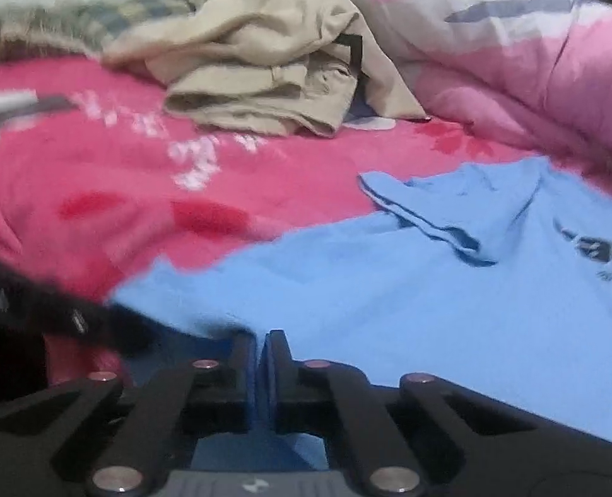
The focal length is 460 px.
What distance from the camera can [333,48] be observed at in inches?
21.94

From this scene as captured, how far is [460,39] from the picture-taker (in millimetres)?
611

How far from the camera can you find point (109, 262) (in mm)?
246

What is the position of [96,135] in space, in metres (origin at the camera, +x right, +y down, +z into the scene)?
(-0.202, -0.111, 0.423)

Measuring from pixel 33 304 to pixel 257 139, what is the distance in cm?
38.0

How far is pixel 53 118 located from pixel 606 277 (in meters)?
0.564

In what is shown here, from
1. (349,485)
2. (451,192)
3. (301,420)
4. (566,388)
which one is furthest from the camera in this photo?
(451,192)

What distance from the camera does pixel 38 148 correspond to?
361mm

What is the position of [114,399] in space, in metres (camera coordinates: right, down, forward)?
(-0.035, 0.029, 0.081)

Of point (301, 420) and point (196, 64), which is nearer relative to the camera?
point (301, 420)

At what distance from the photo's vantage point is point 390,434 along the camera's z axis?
7.0cm

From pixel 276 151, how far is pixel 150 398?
382 millimetres

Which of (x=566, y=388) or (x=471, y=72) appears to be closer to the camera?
(x=566, y=388)

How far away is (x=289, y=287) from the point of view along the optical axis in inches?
9.56

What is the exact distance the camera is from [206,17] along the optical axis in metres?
0.614

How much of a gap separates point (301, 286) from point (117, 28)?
0.919m

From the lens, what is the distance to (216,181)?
384 mm

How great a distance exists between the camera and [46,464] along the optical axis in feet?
0.175

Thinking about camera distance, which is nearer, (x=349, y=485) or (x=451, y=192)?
(x=349, y=485)

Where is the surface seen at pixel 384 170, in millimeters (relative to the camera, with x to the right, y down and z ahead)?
(79, -77, 469)

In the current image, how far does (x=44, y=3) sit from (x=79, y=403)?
1267 millimetres

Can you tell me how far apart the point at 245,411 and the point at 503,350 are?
0.629 feet

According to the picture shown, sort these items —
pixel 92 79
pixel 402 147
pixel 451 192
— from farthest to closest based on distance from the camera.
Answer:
pixel 92 79 > pixel 402 147 > pixel 451 192
